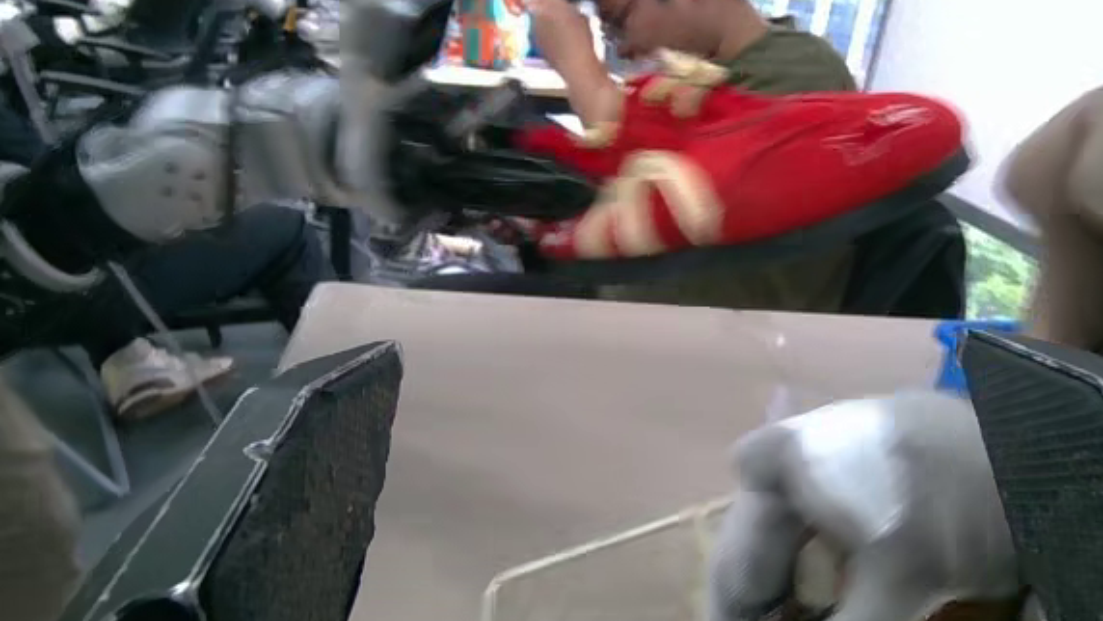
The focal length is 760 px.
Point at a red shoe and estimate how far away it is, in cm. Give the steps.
Position in the image: (760, 178)
Endpoints: (601, 186), (962, 130)
Size in pixels = √((962 - 601)² + (186 - 130)²) = 365 px
True size ≈ 13.6 cm
Depth = focal length × true size / size in pixels = 760 × 13.6 / 365 = 28.3 cm
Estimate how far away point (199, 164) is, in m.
0.363
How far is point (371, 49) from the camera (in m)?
0.322
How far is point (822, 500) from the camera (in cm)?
15.7
